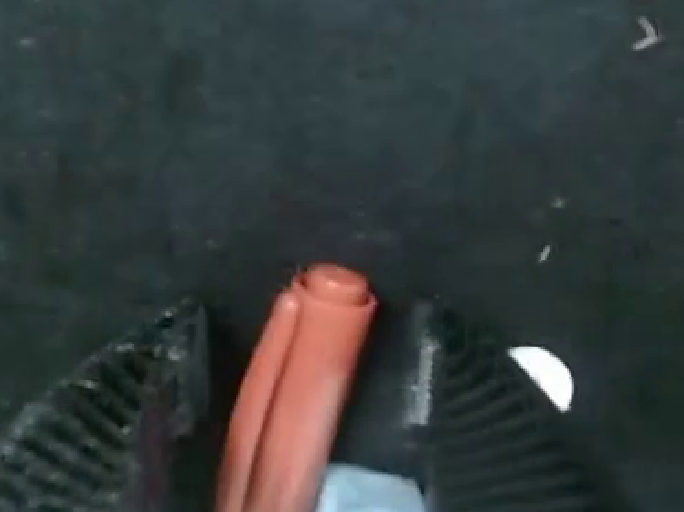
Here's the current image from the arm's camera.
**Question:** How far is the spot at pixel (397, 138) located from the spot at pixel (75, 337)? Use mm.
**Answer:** They're about 56 mm apart.

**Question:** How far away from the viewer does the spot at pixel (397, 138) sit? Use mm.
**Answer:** The depth is 114 mm.

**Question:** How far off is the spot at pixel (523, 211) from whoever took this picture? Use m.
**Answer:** Roughly 0.119 m from the viewpoint.

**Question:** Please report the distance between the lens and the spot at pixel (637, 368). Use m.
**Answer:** I'd estimate 0.129 m.

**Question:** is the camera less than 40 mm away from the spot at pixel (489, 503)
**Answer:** no

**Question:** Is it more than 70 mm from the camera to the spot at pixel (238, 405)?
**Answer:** yes

